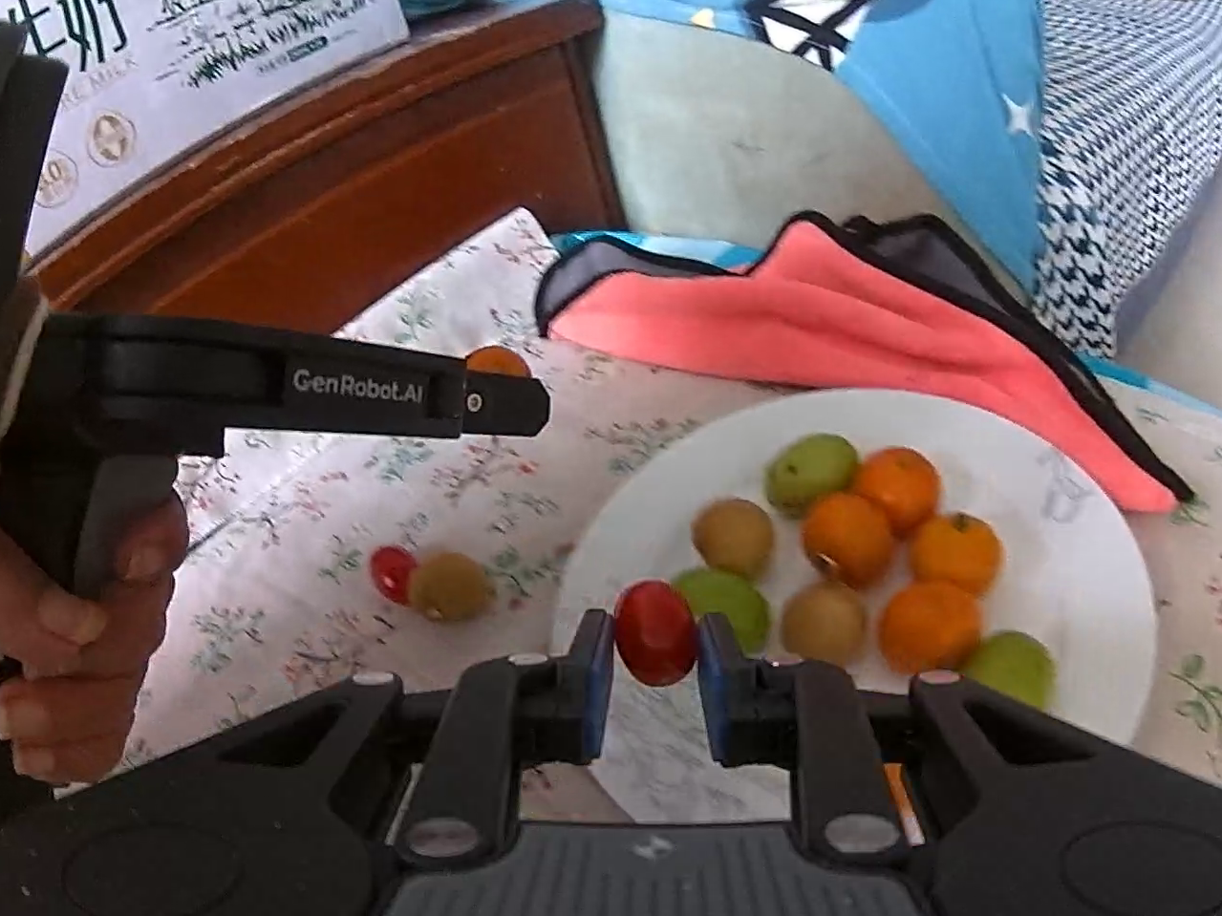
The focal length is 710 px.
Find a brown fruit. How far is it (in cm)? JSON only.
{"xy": [450, 587], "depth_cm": 25.3}
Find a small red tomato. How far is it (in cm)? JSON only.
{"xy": [657, 630], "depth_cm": 12.8}
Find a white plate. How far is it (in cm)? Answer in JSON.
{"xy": [1077, 587], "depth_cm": 20.4}
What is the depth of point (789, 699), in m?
0.094
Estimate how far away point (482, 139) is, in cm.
42.5
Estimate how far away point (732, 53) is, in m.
0.364
